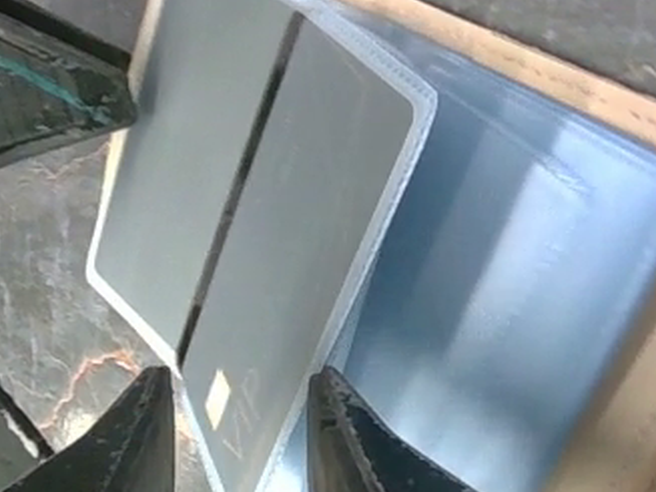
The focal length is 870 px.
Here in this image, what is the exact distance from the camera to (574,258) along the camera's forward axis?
0.450 ft

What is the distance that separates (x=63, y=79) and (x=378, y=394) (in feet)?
0.335

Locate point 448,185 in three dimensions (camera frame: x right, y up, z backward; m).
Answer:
(0.021, 0.010, -0.155)

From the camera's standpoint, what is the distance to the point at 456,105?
0.509 ft

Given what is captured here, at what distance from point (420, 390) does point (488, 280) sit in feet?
0.082

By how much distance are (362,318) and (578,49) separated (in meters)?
0.061

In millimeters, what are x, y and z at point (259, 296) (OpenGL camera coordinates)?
(-14, -10, -173)

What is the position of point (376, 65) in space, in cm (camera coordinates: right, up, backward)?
(0.8, 3.0, -14.8)

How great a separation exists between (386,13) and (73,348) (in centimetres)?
15.0

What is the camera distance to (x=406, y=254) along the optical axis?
0.162 metres

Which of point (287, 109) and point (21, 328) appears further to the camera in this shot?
point (21, 328)

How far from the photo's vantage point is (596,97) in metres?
0.139

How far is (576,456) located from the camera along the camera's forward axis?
5.52 inches

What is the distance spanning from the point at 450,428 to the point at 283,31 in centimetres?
8.3

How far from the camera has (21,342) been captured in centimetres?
28.9

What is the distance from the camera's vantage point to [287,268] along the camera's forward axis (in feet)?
0.543

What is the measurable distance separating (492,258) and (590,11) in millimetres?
42

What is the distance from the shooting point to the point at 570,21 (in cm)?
14.4

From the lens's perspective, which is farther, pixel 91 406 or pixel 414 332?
pixel 91 406

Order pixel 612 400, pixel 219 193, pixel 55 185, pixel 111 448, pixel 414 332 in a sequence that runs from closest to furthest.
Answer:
pixel 111 448 < pixel 612 400 < pixel 414 332 < pixel 219 193 < pixel 55 185

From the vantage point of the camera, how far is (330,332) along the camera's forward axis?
0.497ft

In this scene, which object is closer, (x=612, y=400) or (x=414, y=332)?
(x=612, y=400)

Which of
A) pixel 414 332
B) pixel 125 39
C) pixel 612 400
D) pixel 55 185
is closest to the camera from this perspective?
pixel 612 400
